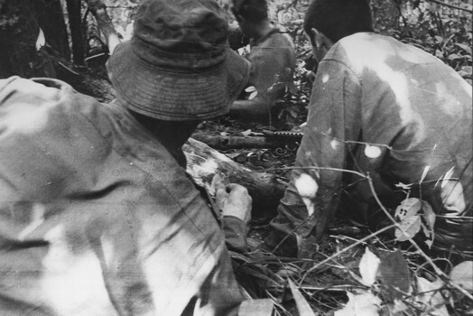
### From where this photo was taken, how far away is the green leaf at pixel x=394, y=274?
1.60 metres

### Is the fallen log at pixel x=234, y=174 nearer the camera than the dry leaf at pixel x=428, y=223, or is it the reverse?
The dry leaf

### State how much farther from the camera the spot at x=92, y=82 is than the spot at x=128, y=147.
0.42 metres

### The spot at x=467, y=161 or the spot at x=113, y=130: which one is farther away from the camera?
The spot at x=467, y=161

